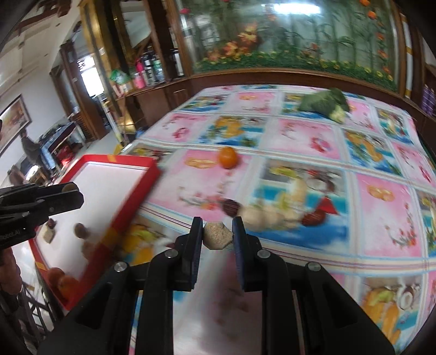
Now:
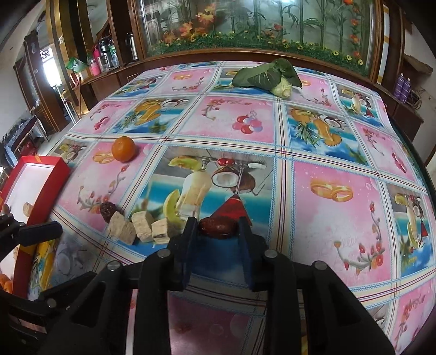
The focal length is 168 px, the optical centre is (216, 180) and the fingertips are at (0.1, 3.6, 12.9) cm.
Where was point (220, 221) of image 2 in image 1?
[319, 212]
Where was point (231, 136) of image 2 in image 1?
[310, 153]
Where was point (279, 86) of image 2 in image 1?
[335, 112]
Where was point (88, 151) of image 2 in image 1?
[176, 157]
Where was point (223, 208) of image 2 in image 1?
[319, 204]
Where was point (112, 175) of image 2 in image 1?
[216, 179]
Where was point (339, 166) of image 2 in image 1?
[384, 176]
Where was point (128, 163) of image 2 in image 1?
[231, 170]
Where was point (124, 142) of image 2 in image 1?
[232, 151]
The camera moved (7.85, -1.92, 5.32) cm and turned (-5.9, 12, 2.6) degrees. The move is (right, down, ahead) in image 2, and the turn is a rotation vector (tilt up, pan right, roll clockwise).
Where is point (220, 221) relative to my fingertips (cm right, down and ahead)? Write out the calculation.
Same point in image 1: (319, 212)
Lens distortion: too large to triangulate
Estimated depth ≈ 11.9 cm
Right of the camera = (x - centre x) · depth / focal length = (220 - 216) · 11.9 / 168 = 0.3 cm
Down from the camera = (y - centre y) · depth / focal length = (221 - 180) · 11.9 / 168 = 2.9 cm
Offset = (right, down, depth) - fingertips = (0.3, 2.9, 11.9) - (0.1, 3.6, 12.9) = (0.2, -0.7, -1.0) cm
Between the fingers? yes
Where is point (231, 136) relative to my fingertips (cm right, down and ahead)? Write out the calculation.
Same point in image 1: (310, 153)
Lens distortion: too large to triangulate
Estimated depth ≈ 20.2 cm
Right of the camera = (x - centre x) · depth / focal length = (231 - 216) · 20.2 / 168 = 1.8 cm
Down from the camera = (y - centre y) · depth / focal length = (136 - 180) · 20.2 / 168 = -5.3 cm
Offset = (right, down, depth) - fingertips = (1.8, -5.3, 20.2) - (0.1, 3.6, 12.9) = (1.7, -8.9, 7.3) cm
Between the fingers? no
